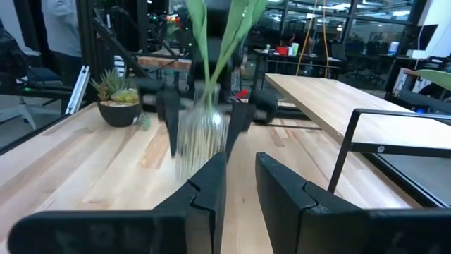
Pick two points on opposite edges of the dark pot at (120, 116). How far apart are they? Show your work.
True span ≈ 8.1 cm
Edges: (101, 113), (138, 115)
Apparent span = √((138 − 101)² + (115 − 113)²) = 37 px
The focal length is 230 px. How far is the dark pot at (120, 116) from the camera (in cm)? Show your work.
Distance = focal length × true span / apparent span = 230 × 8.1 / 37 = 50.4 cm
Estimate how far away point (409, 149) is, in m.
0.24
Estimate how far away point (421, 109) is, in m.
2.73
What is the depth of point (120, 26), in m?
2.18
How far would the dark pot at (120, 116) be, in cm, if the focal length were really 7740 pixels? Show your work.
Distance = focal length × true span / apparent span = 7740 × 8.1 / 37 = 1694.4 cm
